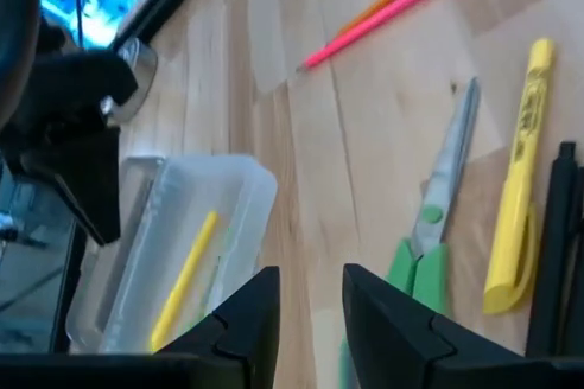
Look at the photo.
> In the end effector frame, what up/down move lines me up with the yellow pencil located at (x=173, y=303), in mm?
Down by 127 mm
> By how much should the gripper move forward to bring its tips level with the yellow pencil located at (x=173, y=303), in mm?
About 189 mm
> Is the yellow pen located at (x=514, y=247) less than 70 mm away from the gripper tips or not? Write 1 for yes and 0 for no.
0
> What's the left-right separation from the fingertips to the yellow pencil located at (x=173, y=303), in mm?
Left by 101 mm
